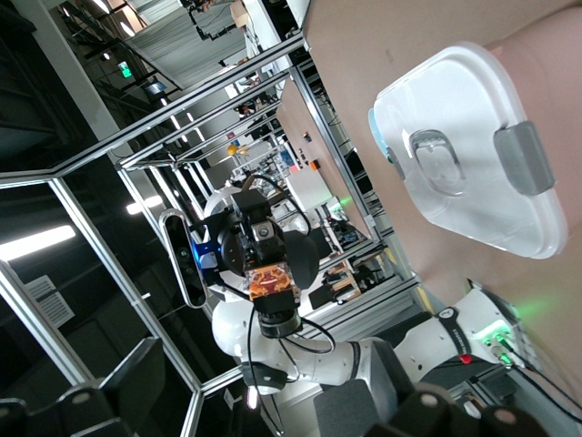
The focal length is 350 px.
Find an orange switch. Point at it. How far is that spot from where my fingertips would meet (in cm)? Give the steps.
Where the fingertips would meet: pixel (270, 348), depth: about 16.4 cm
Orange switch: pixel (270, 279), depth: about 31.5 cm
Forward = object depth - fingertip depth = 31.5 - 16.4 = 15.1 cm
Right of the fingertips: about -1.0 cm
Down from the fingertips: about -0.6 cm
Straight-line distance = sqrt(forward^2 + right^2 + down^2) = sqrt(15.1^2 + (-1.0)^2 + (-0.6)^2) = 15.1 cm
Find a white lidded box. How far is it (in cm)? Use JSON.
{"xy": [472, 154], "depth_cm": 37.8}
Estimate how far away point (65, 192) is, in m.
1.431
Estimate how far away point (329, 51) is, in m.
1.189
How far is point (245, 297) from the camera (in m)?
0.438
